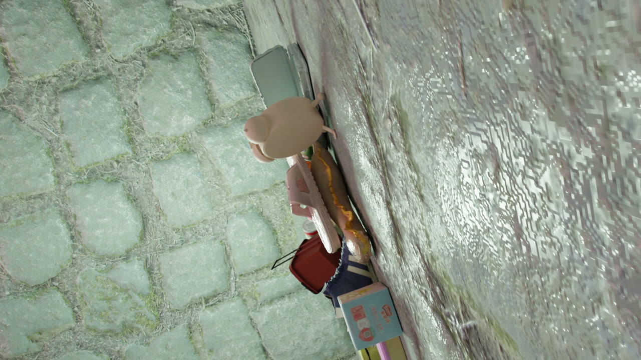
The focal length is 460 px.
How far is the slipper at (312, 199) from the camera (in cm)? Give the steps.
Edges: (292, 156), (334, 252)
True span across the line of sight: about 22.0 cm
Apparent span = sqrt((334 - 292)^2 + (252 - 156)^2) = 105 px
Depth = focal length * true span / apparent span = 460 * 22.0 / 105 = 96.4 cm
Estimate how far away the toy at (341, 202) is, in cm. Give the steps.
Edges: (313, 143), (363, 262)
True span across the line of sight: about 25.9 cm
Apparent span = sqrt((363 - 313)^2 + (262 - 143)^2) = 129 px
Depth = focal length * true span / apparent span = 460 * 25.9 / 129 = 92.4 cm
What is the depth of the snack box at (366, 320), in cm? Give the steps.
Edges: (360, 288), (379, 342)
True span across the line of sight: about 11.1 cm
Apparent span = sqrt((379 - 360)^2 + (342 - 288)^2) = 57 px
Depth = focal length * true span / apparent span = 460 * 11.1 / 57 = 89.6 cm
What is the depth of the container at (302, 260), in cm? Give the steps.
Edges: (276, 259), (323, 286)
True span across the line of sight: about 15.1 cm
Apparent span = sqrt((323 - 276)^2 + (286 - 259)^2) = 54 px
Depth = focal length * true span / apparent span = 460 * 15.1 / 54 = 128.6 cm
